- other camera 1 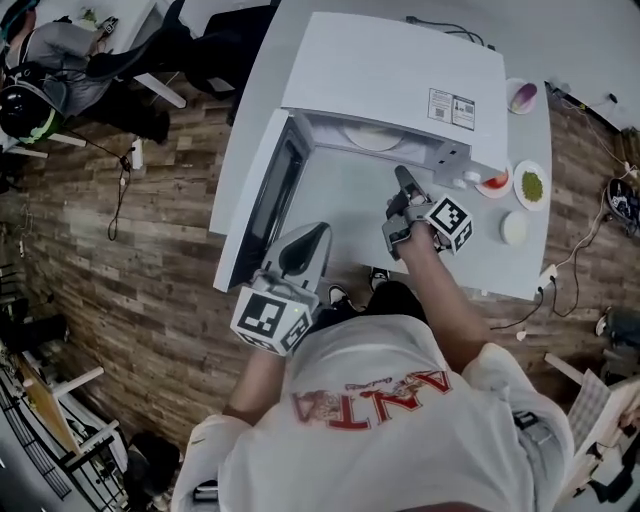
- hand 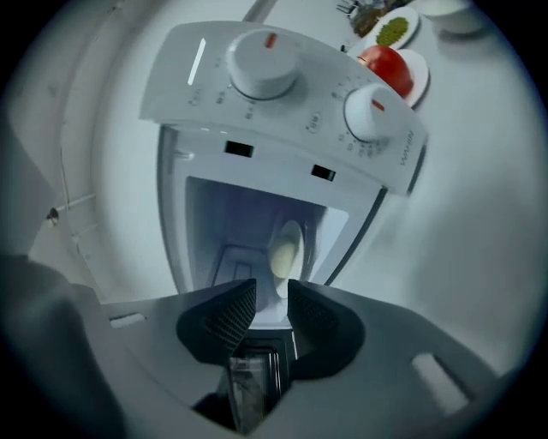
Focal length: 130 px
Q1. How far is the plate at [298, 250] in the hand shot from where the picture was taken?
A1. 20.9 cm

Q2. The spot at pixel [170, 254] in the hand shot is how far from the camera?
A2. 13.7 cm

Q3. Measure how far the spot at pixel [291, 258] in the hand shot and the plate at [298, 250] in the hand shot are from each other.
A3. 2.3 cm

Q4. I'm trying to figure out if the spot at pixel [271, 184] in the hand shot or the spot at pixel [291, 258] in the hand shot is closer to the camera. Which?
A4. the spot at pixel [271, 184] in the hand shot

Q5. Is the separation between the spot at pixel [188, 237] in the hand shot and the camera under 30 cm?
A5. yes

